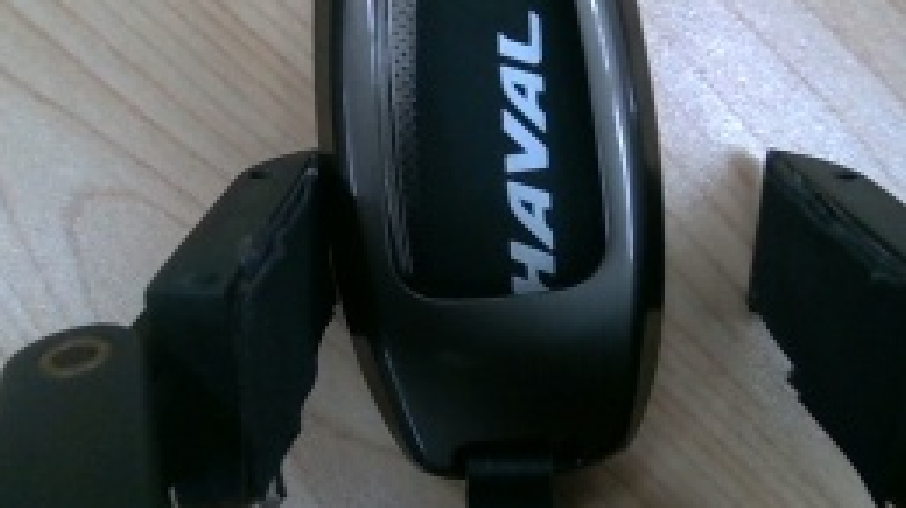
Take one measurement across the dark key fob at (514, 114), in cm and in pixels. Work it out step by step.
Physical size ≈ 3.7 cm
Endpoints: (324, 135), (647, 101)
Apparent size = √((647 - 324)² + (135 - 101)²) = 325 px
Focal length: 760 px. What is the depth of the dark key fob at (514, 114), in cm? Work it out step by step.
Depth = focal length × physical size / apparent size = 760 × 3.7 / 325 = 8.7 cm
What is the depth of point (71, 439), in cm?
5.5
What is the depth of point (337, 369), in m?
0.108
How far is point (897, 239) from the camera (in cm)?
7.1
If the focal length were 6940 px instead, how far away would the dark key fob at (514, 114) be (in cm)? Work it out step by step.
Depth = focal length × physical size / apparent size = 6940 × 3.7 / 325 = 79.0 cm
